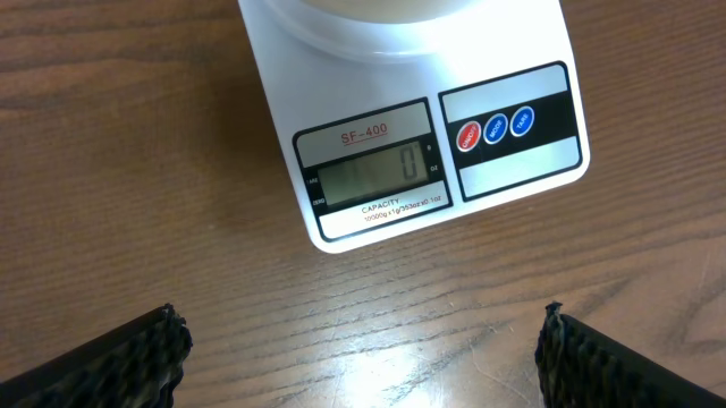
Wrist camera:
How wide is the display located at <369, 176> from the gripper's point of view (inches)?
0.8 inches

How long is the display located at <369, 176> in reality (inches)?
2.0 inches.

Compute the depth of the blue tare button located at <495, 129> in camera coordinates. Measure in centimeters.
Maybe 18.4 centimeters.

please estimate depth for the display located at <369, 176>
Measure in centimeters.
Approximately 18.0 centimeters.

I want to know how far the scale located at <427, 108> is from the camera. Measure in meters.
Estimated at 0.179 meters.

